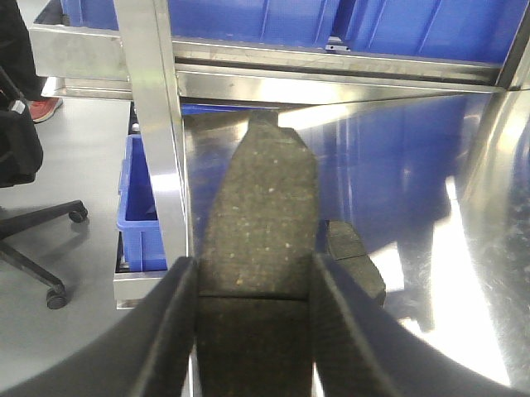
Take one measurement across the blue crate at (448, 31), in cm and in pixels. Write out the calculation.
True size ≈ 30.2 cm
Opposite edges: (334, 31), (516, 31)
Size in pixels = 516 − 334 = 182 px
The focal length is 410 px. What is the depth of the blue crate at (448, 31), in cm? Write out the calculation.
Distance = focal length × true size ÷ size in pixels = 410 × 30.2 ÷ 182 = 68.0 cm
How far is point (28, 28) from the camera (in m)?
0.544
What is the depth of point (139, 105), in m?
0.586
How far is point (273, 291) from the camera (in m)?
0.107
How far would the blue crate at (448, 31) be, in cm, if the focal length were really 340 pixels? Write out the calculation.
Distance = focal length × true size ÷ size in pixels = 340 × 30.2 ÷ 182 = 56.4 cm
